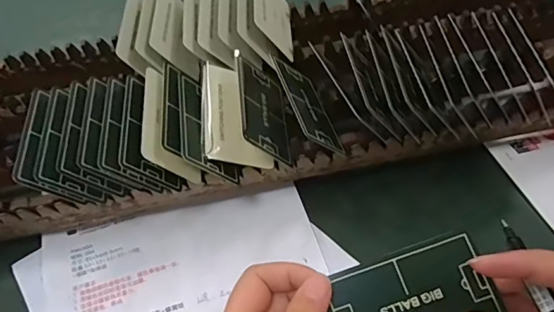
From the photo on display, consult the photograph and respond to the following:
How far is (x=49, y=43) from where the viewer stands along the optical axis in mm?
512

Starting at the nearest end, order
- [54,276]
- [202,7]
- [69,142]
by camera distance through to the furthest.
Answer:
[69,142] < [54,276] < [202,7]

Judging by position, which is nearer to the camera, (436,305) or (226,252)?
(436,305)

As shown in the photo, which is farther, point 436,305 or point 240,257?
point 240,257

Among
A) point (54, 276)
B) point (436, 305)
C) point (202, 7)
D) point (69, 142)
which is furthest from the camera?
point (202, 7)

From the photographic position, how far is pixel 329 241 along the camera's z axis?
350mm

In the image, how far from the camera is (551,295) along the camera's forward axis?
207mm

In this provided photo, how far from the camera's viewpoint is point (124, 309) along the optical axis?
32.8cm

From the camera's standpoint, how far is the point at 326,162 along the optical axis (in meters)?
0.356

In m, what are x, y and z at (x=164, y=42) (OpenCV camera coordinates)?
(-0.094, -0.093, 0.379)

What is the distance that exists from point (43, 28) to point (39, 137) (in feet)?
0.910

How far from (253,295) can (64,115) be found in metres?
0.197

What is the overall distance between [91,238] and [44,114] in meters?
0.104

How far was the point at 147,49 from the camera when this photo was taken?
36.6 centimetres

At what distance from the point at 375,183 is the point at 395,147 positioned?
4.1cm

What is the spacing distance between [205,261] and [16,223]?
144 millimetres

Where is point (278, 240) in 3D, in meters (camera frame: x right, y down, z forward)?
(0.001, 0.067, 0.354)

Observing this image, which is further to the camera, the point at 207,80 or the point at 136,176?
the point at 207,80

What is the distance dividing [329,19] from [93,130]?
243 millimetres

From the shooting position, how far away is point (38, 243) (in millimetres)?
360

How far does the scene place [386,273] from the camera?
237 millimetres

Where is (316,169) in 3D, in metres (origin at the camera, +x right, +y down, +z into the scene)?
(0.031, 0.011, 0.358)

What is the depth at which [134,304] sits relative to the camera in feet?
1.081
